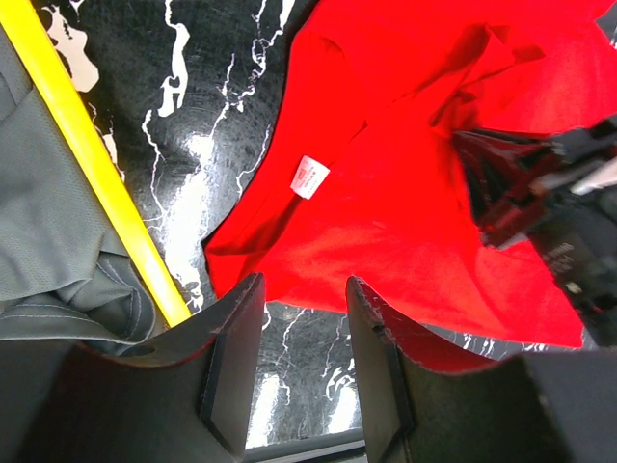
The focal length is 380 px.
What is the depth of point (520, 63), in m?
0.294
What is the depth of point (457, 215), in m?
0.362
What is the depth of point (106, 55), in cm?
20.1
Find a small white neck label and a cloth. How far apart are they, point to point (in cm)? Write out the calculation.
Small white neck label: at (311, 173), depth ≈ 26.4 cm
Cloth: at (390, 74), depth ≈ 28.1 cm
Difference in the image plane ≈ 9.7 cm
Depth difference = 28.1 - 26.4 = 1.7 cm
Straight-line distance = sqrt(difference in the image plane^2 + depth difference^2) = sqrt(9.7^2 + 1.7^2) = 9.8 cm
